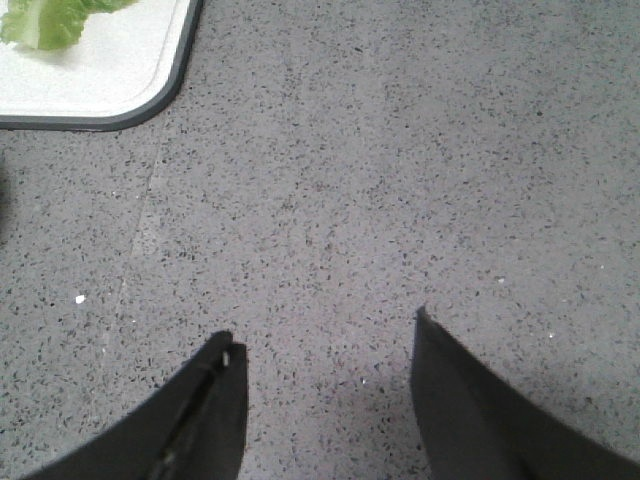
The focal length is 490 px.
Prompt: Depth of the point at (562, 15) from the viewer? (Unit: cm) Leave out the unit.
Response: 35.3

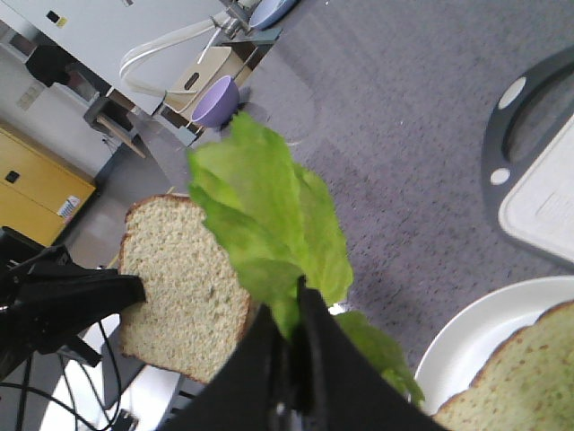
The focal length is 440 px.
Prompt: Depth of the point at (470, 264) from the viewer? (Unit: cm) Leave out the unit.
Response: 34.8

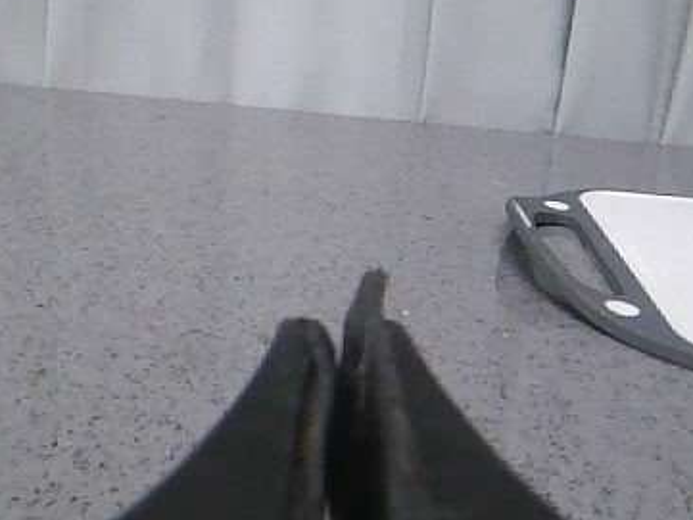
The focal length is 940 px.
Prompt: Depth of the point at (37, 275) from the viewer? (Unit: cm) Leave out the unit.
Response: 43.0

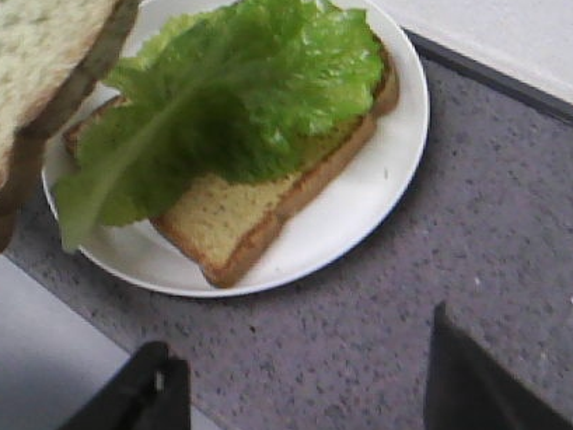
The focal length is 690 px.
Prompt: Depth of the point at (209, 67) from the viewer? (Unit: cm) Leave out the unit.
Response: 31.2

